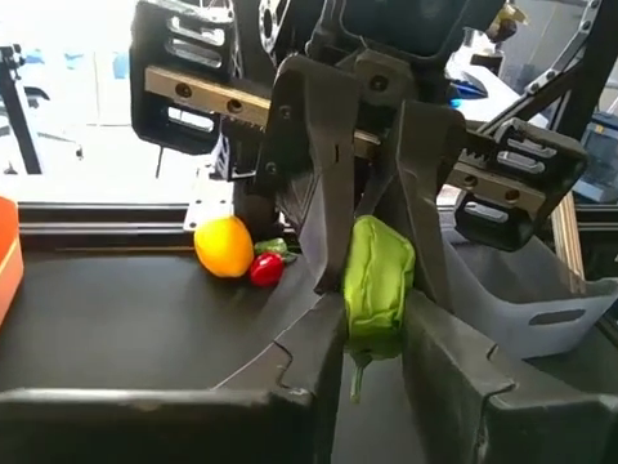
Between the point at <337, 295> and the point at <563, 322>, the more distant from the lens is the point at <563, 322>.
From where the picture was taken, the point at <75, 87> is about 98.5 inches away.
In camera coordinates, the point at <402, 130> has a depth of 5.8 inches.
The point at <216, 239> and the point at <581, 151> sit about 13.2 inches from each other.
